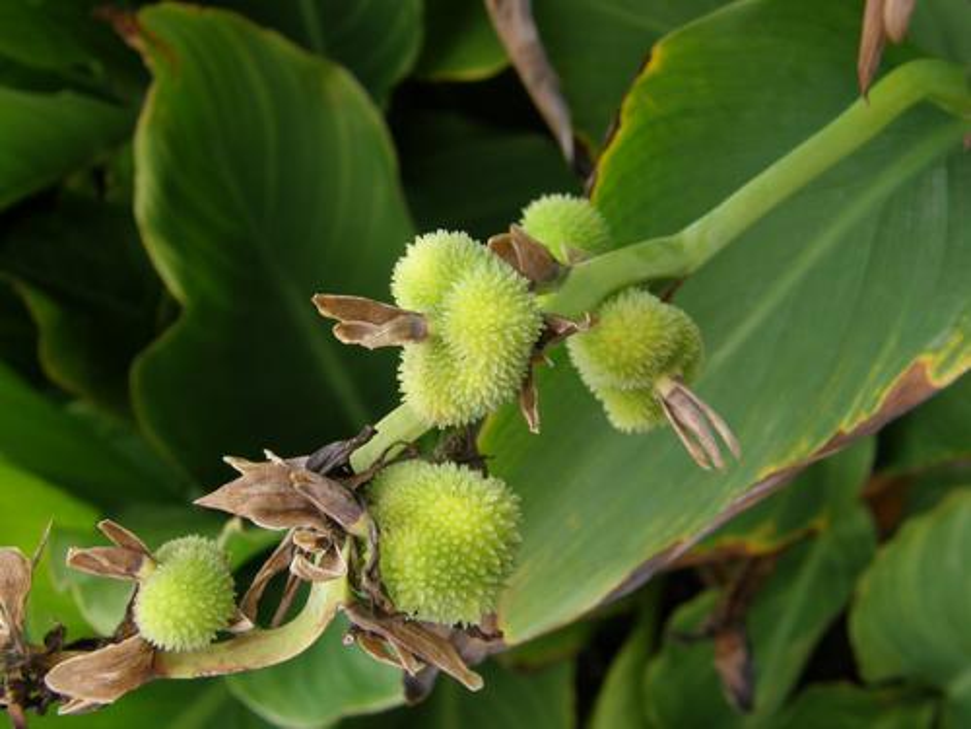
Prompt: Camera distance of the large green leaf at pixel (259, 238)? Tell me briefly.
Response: 0.534 meters, roughly.

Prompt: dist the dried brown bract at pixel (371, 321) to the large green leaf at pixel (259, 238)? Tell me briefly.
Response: That's roughly 0.235 meters.

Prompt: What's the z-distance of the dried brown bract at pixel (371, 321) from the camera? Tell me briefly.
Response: Roughly 0.304 meters from the viewpoint.

